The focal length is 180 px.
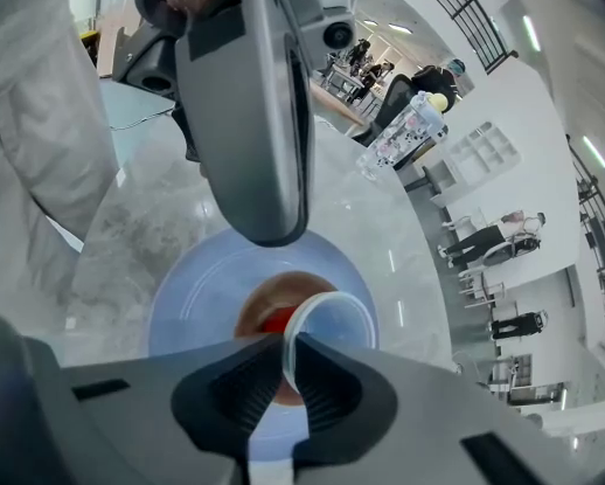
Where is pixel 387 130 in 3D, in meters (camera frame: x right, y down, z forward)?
(0.187, -0.244, 0.329)

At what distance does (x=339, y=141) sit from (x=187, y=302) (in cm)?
49.1

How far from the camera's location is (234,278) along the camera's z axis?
0.591 ft

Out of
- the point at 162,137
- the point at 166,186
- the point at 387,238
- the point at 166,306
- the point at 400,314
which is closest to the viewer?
the point at 166,306

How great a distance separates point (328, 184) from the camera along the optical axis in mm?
335

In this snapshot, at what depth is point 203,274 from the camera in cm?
16.2

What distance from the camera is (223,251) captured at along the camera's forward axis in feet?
0.58

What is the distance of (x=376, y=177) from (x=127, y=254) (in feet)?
1.62

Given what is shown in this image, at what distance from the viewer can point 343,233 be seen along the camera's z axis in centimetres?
29.8

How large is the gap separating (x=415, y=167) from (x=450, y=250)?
73.64 inches

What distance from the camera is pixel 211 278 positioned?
16.7 centimetres

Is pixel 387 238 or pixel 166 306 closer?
pixel 166 306

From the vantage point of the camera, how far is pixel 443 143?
275.8cm

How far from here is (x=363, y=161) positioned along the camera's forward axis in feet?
1.30

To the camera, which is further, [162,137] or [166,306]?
[162,137]

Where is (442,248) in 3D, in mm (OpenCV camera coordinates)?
(2201, 86, 2392)

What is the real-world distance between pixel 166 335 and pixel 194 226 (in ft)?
0.40
